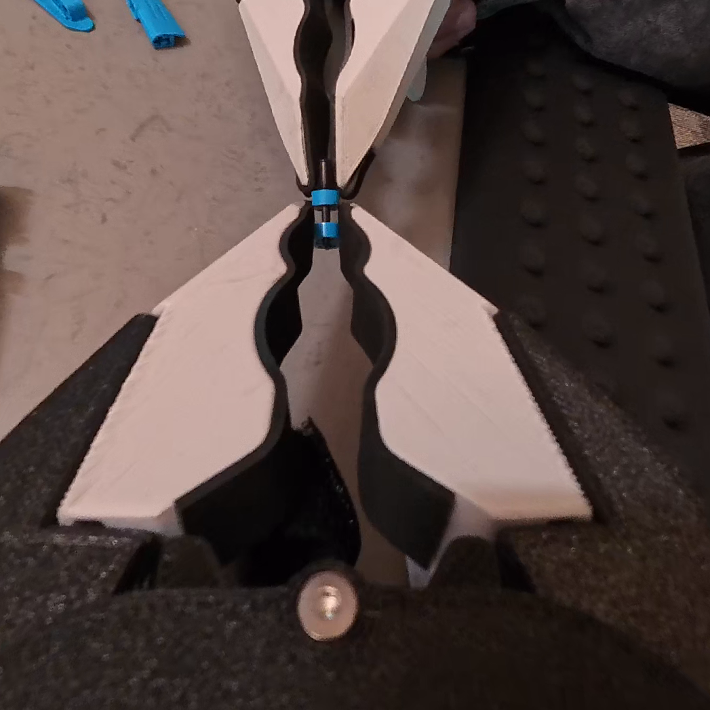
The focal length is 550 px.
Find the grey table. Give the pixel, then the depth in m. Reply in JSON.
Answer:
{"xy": [106, 137], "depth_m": 0.187}

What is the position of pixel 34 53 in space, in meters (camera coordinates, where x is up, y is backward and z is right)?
(0.119, -0.190, -0.126)

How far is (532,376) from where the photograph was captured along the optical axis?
0.277ft

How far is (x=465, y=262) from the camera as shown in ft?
0.654

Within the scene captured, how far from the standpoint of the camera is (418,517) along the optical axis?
0.250 feet

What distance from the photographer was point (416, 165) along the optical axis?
223 millimetres

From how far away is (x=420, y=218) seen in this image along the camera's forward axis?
21.4 centimetres

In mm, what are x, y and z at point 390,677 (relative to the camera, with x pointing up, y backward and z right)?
(-26, -53, 3)

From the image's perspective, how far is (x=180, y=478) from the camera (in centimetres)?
7.0

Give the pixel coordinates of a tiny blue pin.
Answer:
(324,213)

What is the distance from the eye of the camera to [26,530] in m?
0.065

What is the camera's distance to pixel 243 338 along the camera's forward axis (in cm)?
8.8
